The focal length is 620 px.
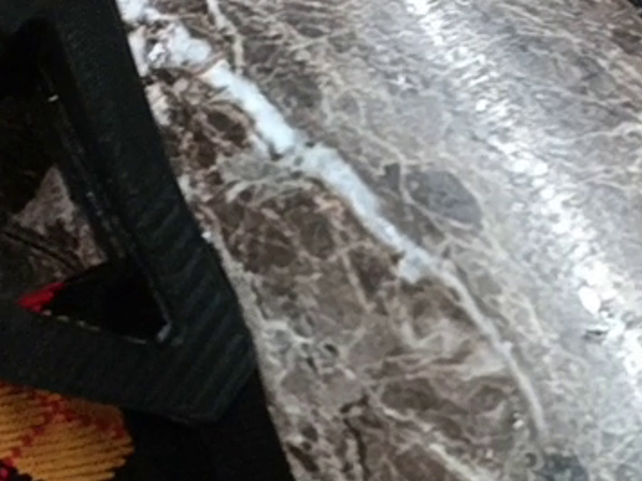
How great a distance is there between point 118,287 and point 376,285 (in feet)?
0.145

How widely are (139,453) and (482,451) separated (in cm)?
6.1

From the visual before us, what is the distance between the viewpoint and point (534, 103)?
10.9cm

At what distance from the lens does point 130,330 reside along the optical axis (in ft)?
0.312

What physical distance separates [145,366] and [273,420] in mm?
25

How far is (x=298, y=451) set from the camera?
0.349ft

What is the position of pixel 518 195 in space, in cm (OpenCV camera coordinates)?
(3.5, -0.8, 10.7)

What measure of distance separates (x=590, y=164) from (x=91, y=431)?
104 millimetres

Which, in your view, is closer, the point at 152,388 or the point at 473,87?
the point at 152,388

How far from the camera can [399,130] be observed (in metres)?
0.112

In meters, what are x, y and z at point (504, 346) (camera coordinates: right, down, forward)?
(0.032, 0.019, 0.104)

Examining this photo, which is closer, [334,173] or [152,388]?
[152,388]

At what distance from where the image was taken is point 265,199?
114 millimetres

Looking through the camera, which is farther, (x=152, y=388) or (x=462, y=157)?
(x=462, y=157)

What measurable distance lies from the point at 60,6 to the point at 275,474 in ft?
0.257

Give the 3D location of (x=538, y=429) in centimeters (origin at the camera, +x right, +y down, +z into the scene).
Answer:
(3.8, 3.4, 10.1)

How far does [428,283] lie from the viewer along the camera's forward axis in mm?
107

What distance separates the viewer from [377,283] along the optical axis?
0.109 metres

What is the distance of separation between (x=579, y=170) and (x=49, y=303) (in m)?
0.101

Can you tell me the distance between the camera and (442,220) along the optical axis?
109 millimetres

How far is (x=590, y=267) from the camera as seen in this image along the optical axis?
0.340 feet
